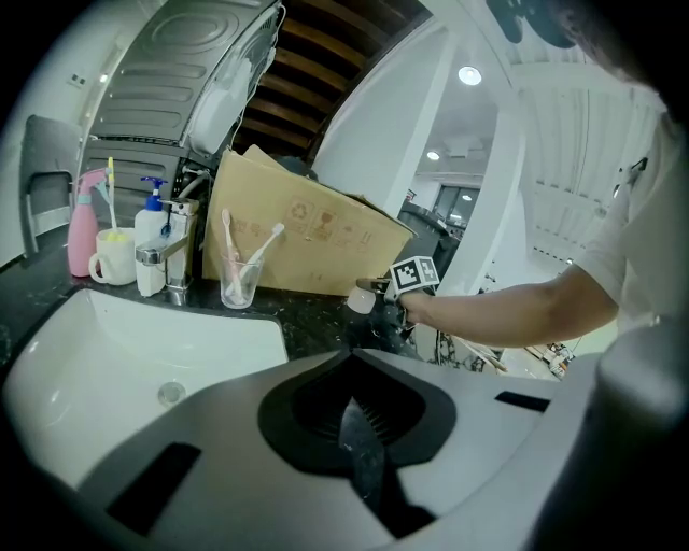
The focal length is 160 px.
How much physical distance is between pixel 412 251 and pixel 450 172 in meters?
6.094

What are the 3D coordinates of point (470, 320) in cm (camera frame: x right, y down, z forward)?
(21.9, 8.2, 24.4)

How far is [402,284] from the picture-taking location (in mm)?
331

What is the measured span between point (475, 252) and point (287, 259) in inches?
50.89

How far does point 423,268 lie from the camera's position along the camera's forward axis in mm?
316

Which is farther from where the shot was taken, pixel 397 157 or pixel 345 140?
pixel 345 140

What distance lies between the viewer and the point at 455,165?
4.558 metres

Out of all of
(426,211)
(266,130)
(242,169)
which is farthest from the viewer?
(266,130)

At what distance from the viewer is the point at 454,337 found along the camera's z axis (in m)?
0.638

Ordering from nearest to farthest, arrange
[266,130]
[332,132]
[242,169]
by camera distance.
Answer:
[242,169] < [266,130] < [332,132]

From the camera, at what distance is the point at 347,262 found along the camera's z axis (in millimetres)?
443

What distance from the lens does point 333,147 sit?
1.431m

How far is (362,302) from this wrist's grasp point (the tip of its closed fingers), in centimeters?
34.7

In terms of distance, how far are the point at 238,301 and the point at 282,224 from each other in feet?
0.593

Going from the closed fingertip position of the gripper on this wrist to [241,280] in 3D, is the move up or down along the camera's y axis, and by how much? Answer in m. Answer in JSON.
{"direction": "up", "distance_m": 0.041}

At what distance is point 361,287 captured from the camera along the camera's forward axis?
1.425 ft

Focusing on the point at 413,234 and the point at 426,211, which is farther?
the point at 426,211

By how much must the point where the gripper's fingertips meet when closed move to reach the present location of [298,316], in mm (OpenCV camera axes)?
(-115, 40, 229)

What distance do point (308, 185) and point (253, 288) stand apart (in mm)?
240

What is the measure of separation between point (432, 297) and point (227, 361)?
38.2 cm

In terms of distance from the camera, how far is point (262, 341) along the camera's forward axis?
244 mm

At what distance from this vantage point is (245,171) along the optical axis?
0.245 meters

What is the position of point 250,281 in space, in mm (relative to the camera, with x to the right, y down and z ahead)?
(-196, 15, 298)

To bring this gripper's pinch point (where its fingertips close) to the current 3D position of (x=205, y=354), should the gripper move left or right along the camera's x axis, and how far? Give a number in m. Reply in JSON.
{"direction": "left", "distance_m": 0.211}

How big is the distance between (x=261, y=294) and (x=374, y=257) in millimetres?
323

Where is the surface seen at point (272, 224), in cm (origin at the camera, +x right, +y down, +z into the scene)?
(-15.7, -10.4, 31.6)

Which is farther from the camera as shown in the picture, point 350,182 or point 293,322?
point 350,182
